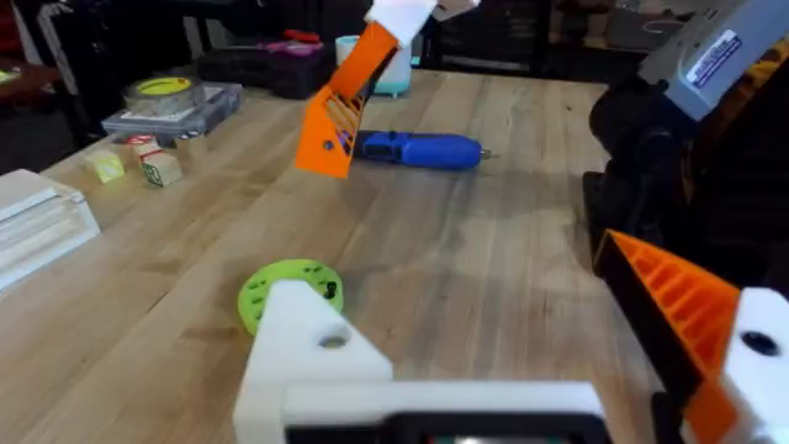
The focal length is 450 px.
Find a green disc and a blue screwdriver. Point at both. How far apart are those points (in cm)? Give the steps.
Green disc: pixel (308, 270), depth ≈ 41.1 cm
Blue screwdriver: pixel (441, 152), depth ≈ 57.1 cm
Gap in the image plane ≈ 19.4 cm
Depth gap = 57.1 - 41.1 = 16.0 cm
Straight-line distance = √(gap in the image plane² + depth gap²) = √(19.4² + 16.0²) = 25.1 cm
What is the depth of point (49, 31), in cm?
217.3
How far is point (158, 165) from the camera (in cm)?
55.2
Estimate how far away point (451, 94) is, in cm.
83.8
